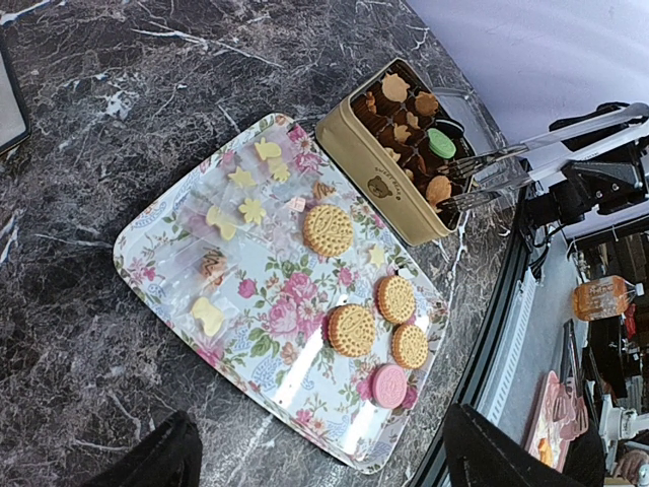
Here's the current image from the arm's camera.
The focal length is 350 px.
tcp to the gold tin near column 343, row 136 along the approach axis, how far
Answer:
11.2 inches.
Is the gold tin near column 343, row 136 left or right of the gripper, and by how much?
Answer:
0.9 inches to the right.
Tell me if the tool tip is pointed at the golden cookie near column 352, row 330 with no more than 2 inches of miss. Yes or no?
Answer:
No.
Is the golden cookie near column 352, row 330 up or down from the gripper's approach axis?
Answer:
Down.
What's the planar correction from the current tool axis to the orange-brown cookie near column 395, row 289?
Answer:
3.0 inches to the right, 3.6 inches down.
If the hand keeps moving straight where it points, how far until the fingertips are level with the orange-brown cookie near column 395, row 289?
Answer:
9.1 inches.
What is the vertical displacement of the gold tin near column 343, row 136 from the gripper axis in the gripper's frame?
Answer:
2.0 inches up.
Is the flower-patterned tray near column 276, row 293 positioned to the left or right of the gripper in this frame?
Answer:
Left.
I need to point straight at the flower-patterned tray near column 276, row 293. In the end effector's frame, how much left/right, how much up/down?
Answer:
1.4 inches to the left, 2.4 inches down.
